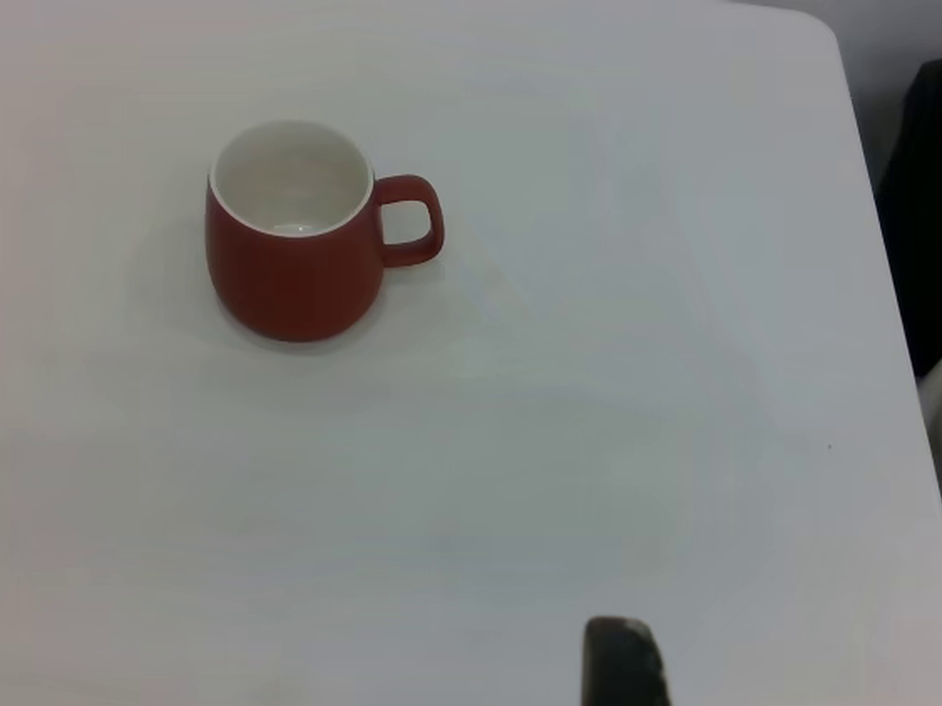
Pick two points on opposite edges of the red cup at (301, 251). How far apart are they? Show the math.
Real size ≈ 11.1 cm
Edges: (257, 332), (358, 148)
Size in the image = √((358 - 257)² + (332 - 148)²) = 210 px
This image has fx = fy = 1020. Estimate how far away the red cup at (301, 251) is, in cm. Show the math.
Depth = focal length × real size / size in the image = 1020 × 11.1 / 210 = 53.9 cm
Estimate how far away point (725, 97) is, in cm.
66.5
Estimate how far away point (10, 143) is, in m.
0.598
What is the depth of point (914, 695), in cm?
47.6
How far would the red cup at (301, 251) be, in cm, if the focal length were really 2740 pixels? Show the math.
Depth = focal length × real size / size in the image = 2740 × 11.1 / 210 = 144.8 cm
